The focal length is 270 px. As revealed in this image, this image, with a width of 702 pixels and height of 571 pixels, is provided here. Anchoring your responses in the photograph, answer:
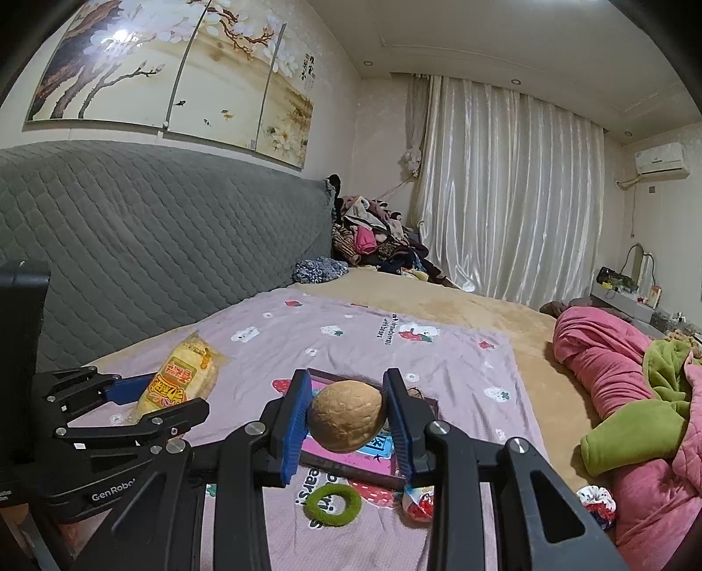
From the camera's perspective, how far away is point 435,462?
69 mm

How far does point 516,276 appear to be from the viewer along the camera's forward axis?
2.39 metres

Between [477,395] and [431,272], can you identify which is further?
[431,272]

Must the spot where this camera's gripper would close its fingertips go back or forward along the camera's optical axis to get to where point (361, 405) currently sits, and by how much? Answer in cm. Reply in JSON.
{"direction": "back", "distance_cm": 2.7}

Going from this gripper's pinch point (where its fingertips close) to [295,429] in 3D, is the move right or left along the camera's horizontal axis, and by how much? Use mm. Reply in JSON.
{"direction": "left", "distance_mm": 20}

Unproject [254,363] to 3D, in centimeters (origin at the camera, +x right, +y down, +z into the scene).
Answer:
(-23.6, 14.0, 64.0)

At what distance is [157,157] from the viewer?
1.995 ft

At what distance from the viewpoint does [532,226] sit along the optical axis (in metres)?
2.21

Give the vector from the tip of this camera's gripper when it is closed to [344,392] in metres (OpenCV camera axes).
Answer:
(-0.003, -0.002, -0.023)

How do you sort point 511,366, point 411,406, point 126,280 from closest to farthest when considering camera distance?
1. point 411,406
2. point 126,280
3. point 511,366

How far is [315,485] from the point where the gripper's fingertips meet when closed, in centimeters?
33.6

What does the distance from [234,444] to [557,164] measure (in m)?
3.29

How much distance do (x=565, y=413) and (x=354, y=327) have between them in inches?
28.82

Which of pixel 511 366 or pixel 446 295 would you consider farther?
pixel 446 295

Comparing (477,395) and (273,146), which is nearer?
(477,395)

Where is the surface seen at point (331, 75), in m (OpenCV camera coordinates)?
(-0.153, -2.043, 1.727)

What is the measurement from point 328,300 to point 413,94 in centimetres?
271.8

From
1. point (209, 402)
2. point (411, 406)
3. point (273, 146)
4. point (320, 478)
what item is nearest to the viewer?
point (411, 406)

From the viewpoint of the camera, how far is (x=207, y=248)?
0.86 m

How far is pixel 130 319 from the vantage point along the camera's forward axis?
583 millimetres

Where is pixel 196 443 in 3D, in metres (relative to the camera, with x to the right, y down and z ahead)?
(-0.264, 0.236, 0.370)

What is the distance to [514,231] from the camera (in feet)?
7.47

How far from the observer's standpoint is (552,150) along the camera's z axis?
1.87m

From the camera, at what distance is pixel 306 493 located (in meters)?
0.33

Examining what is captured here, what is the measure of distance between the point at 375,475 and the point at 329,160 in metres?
2.40

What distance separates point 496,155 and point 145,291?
295.2cm

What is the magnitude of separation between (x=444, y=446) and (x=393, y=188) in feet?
9.54
